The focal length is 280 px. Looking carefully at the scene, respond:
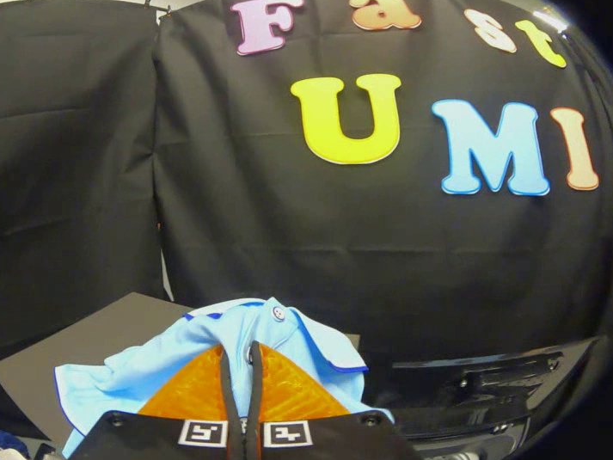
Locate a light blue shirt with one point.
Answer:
(241, 326)

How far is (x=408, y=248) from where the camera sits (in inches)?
30.54

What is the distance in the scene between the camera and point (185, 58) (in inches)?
28.56

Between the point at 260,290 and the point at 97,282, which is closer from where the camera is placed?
the point at 97,282

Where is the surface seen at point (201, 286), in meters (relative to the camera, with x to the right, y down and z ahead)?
(-0.349, 0.223, 0.888)

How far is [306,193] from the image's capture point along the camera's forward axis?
824mm

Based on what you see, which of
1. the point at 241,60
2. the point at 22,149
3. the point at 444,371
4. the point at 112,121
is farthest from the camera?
the point at 241,60

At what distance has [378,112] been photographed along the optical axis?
2.391ft

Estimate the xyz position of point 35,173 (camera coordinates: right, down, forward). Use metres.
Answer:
(-0.684, -0.180, 0.459)

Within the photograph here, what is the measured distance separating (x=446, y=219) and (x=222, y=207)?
66.5 centimetres

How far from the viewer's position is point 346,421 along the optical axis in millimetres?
66

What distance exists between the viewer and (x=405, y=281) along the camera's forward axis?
0.80m

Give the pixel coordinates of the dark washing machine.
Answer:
[481,394]

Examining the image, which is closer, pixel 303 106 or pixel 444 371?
pixel 444 371

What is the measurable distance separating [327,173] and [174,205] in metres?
0.49

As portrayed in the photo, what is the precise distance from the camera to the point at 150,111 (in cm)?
73.9

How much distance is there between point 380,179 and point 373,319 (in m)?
0.49

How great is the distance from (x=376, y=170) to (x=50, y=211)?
0.91m

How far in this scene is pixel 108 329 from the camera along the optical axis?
29.1cm
